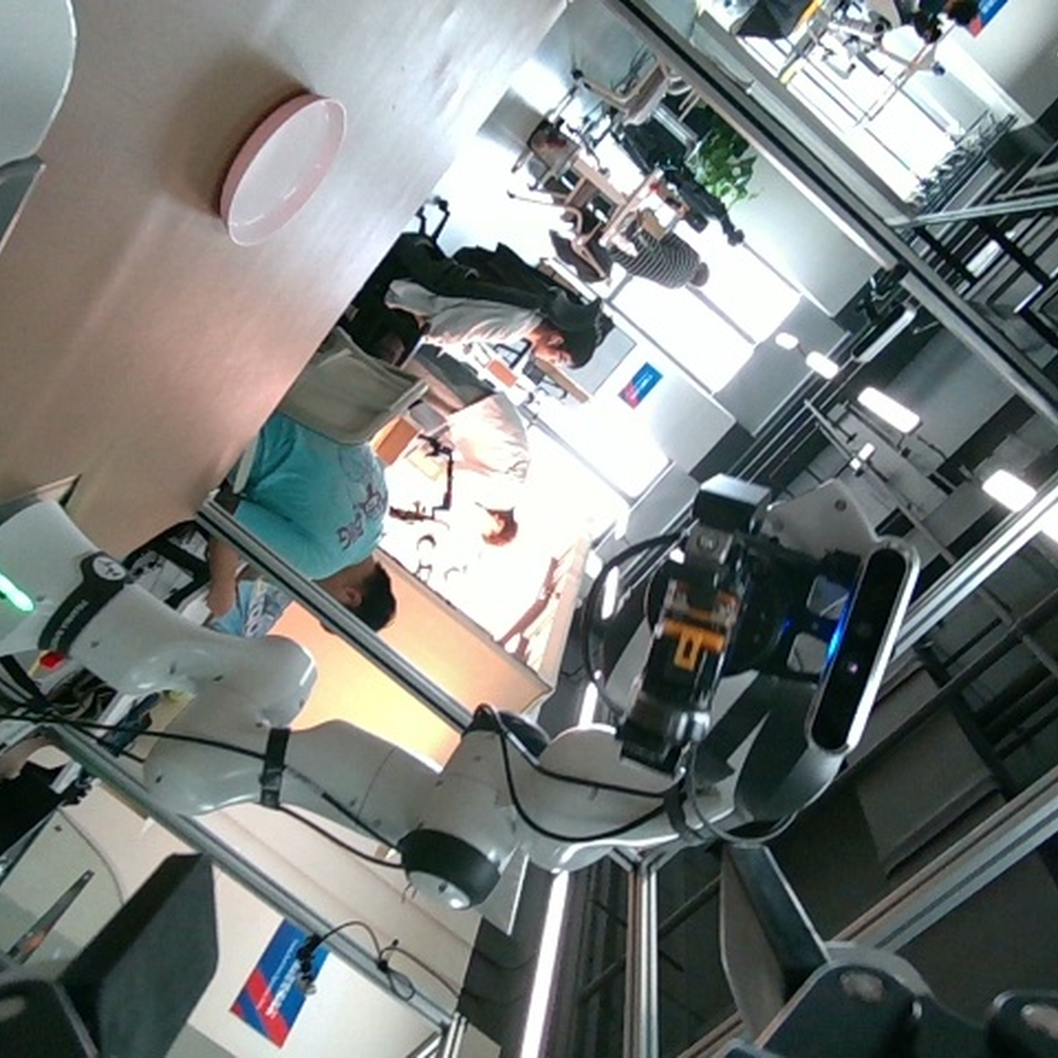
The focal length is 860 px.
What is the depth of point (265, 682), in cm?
101.4
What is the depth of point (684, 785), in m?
0.60
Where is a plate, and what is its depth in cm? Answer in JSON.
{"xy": [285, 159], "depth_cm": 90.9}
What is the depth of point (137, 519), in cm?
140.5
